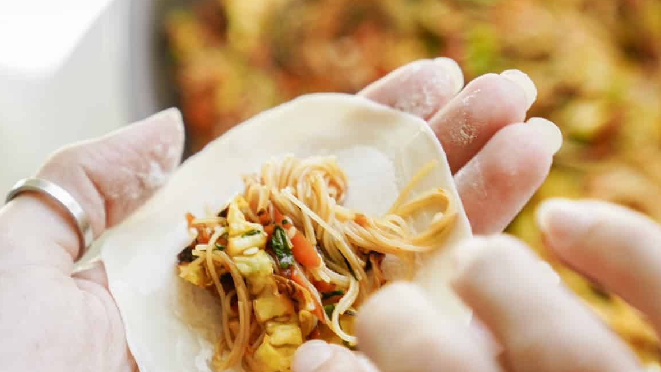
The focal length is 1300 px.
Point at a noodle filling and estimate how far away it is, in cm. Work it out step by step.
Pixel: (301, 260)
Edge pixels: (219, 302), (445, 189)
Size in pixels = √((445 - 219)² + (302 - 189)²) = 253 px
Real size ≈ 6.3 cm
Distance from the camera = focal length · real size / size in pixels = 1300 · 6.3 / 253 = 32.4 cm
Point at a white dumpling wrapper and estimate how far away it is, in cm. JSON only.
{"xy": [195, 315], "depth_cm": 33.7}
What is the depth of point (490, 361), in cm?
22.6
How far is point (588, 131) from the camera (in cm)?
44.9
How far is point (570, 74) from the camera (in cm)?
45.3
